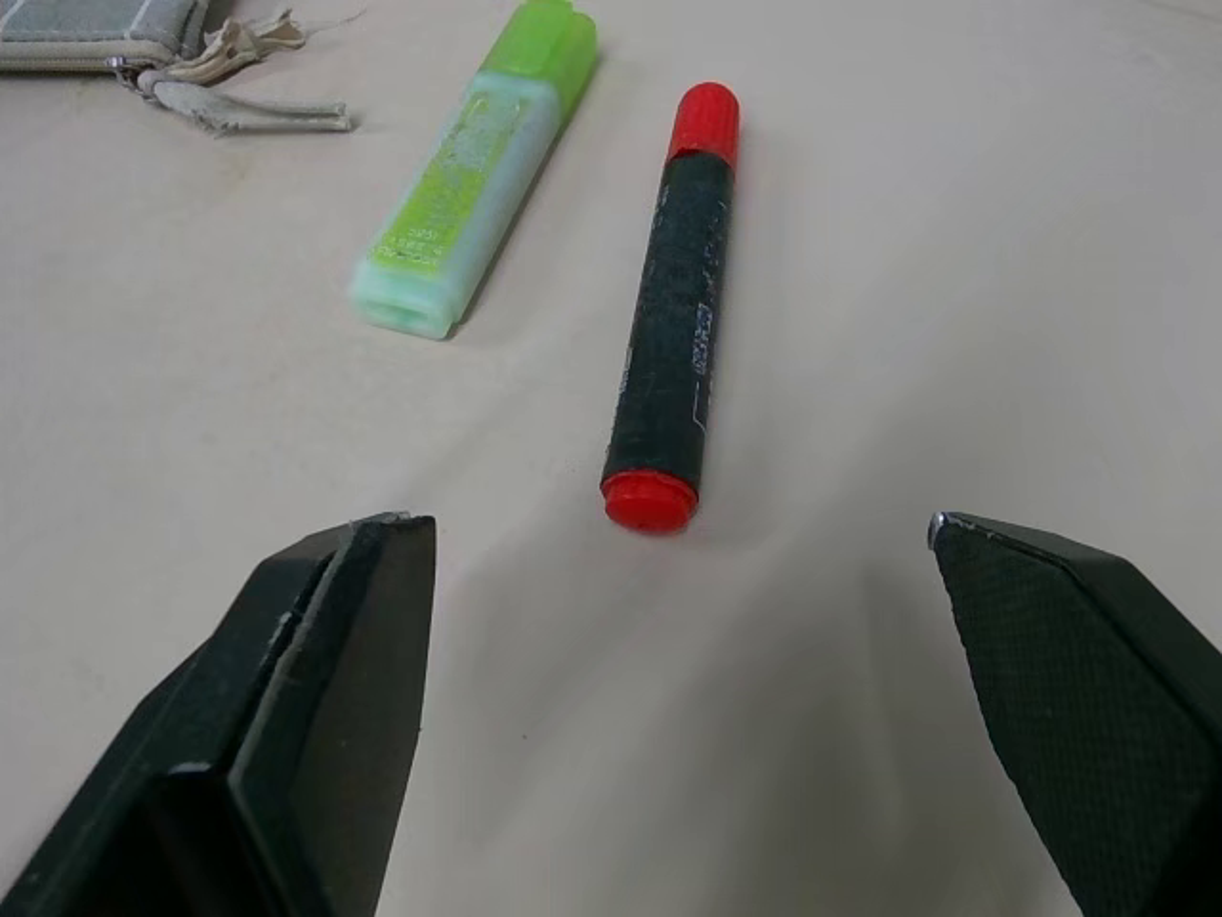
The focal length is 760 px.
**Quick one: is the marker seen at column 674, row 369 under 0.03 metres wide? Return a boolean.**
true

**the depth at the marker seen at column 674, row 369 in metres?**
0.131

